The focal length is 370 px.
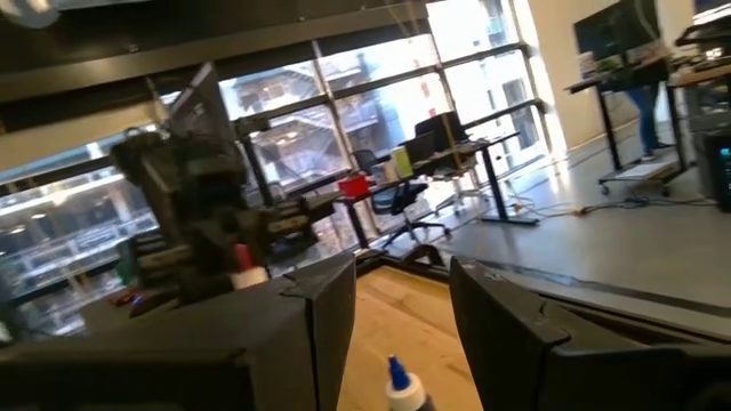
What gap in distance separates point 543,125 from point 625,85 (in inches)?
73.56

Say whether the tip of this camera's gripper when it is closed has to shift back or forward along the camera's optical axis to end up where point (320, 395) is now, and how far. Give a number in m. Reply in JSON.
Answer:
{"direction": "back", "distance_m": 0.044}

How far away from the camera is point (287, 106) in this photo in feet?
11.642

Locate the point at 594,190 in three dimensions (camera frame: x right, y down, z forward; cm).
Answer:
(197.4, -14.1, 328.9)

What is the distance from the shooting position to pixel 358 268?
82.5 cm

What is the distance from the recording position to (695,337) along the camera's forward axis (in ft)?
1.059

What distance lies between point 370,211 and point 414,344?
3.230 metres

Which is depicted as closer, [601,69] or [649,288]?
[649,288]

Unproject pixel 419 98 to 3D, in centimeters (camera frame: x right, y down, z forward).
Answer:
(51.2, -117.5, 406.6)

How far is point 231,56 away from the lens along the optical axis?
332.2 centimetres

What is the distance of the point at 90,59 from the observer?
2855 mm

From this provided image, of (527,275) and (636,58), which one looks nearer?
(527,275)

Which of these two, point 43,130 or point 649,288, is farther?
point 43,130

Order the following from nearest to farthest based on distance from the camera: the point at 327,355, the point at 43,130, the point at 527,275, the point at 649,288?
the point at 327,355
the point at 649,288
the point at 527,275
the point at 43,130

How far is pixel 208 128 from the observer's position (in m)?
1.194

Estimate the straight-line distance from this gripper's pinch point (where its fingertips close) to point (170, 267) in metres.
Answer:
0.325

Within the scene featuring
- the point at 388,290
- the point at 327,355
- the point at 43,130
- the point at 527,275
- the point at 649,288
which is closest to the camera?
the point at 327,355

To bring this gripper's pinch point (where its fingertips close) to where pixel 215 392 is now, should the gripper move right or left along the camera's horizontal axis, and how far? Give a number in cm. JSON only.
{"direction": "left", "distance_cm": 2.6}

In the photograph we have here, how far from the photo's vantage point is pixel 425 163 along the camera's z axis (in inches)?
106.85

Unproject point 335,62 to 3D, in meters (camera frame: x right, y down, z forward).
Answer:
(-0.379, -1.440, 3.710)

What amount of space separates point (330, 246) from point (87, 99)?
2.319m

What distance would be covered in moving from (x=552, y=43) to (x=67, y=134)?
16.211ft

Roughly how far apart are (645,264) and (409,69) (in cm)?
291.5

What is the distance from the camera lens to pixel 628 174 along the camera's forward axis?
307.2 centimetres

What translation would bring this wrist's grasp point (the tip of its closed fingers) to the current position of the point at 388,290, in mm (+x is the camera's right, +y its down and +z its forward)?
(19, 139, 581)

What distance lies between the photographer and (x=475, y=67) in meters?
4.306

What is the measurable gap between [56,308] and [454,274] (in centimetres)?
384.7
